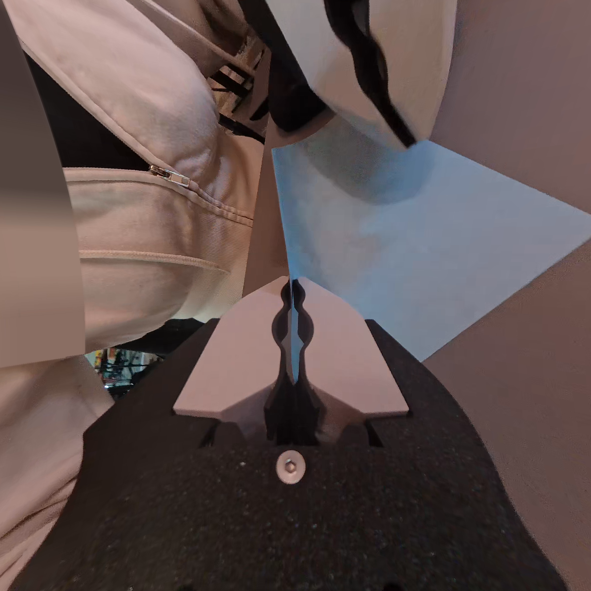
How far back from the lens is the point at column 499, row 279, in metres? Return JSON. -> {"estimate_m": 0.102}
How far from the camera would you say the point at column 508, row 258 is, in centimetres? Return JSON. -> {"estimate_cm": 10.0}
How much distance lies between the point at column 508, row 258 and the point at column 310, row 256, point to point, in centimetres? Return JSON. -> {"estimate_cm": 12.2}
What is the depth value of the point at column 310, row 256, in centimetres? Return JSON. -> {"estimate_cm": 19.6}
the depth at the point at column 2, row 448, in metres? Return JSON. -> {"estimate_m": 0.184}
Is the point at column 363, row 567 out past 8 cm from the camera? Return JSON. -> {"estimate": false}
